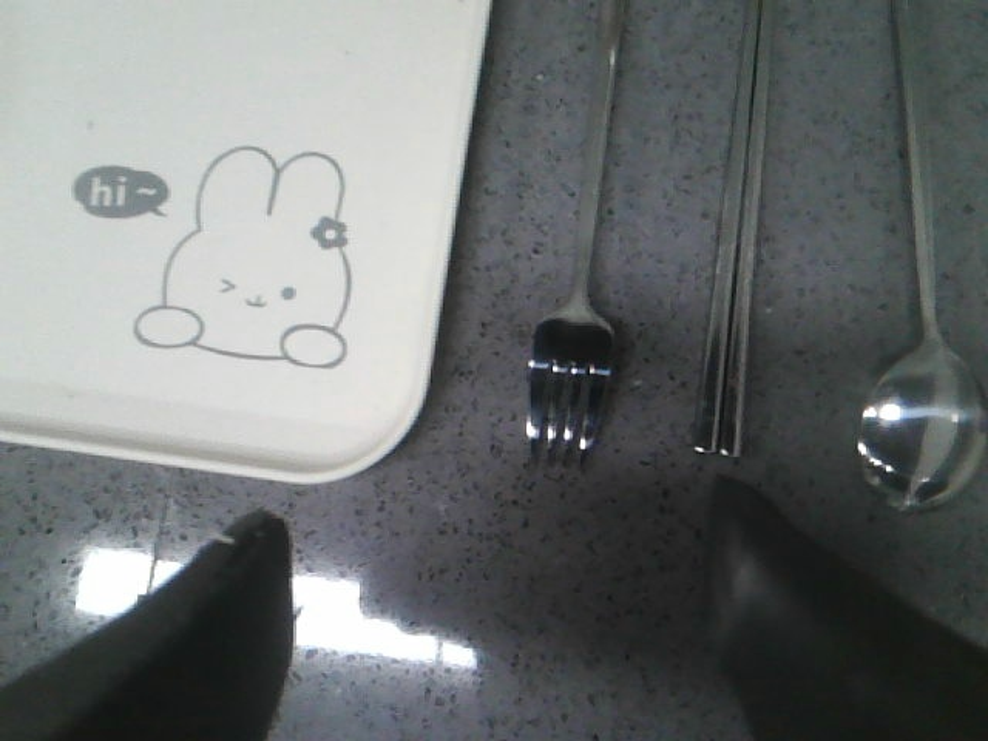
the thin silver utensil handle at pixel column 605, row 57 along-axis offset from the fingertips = 18.0 centimetres.
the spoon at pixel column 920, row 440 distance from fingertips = 16.9 centimetres.
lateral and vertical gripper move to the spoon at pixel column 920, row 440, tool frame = Right by 12.5 centimetres and down by 3.4 centimetres.
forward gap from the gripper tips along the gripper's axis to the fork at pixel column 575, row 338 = 12.4 centimetres.
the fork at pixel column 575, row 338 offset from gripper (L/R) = Right by 2.3 centimetres.
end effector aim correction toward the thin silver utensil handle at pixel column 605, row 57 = Right by 3.5 centimetres and up by 7.3 centimetres.
